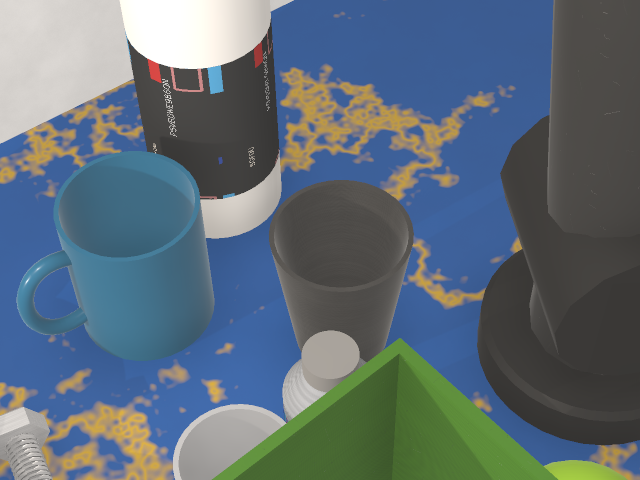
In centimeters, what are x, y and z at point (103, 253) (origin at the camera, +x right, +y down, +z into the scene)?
(-14.1, 0.9, 79.0)

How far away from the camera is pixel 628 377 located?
0.707 m

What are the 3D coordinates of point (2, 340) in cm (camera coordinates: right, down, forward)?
(-20.2, 6.4, 77.3)

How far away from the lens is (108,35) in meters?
1.036

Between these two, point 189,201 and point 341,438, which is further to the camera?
point 189,201

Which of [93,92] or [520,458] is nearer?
[520,458]

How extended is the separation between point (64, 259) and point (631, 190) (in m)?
0.324

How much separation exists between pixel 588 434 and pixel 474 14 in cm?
39.1

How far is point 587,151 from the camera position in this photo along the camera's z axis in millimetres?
574

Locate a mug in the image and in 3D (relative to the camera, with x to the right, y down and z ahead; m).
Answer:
[135, 289], at (-0.107, 0.029, 0.705)

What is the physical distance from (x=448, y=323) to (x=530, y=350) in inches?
2.81

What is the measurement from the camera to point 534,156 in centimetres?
67.0

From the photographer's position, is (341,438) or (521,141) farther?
(521,141)

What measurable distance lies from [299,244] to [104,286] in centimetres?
12.0

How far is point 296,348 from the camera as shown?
2.512 feet

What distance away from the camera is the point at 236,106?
0.735 m

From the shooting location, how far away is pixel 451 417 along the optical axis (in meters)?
0.552

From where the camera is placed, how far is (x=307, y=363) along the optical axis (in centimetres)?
62.3
